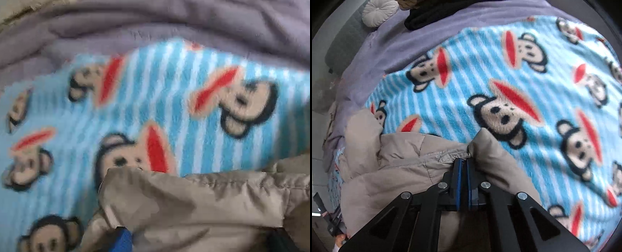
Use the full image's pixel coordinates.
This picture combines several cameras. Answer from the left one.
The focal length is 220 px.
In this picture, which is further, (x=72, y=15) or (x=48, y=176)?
(x=72, y=15)

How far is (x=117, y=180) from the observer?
0.130 meters

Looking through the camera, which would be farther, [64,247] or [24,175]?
[24,175]

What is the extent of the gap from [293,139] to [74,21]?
39.5cm

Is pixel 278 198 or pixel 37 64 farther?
pixel 37 64

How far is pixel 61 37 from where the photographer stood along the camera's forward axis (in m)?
0.376

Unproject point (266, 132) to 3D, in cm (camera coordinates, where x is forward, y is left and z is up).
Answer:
(16.0, -8.8, -0.3)

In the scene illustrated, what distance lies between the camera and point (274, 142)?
15.5 centimetres

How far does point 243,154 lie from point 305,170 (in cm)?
5.5

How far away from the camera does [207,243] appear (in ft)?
0.324

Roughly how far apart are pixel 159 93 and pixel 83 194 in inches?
4.40

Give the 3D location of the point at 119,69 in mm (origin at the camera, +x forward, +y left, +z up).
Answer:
(223, 37, 58)

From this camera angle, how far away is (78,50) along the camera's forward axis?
0.318m

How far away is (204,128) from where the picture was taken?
17.7cm

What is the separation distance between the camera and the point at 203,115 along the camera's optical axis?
0.183m

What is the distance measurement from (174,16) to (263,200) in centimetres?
27.3

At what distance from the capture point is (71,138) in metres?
0.213
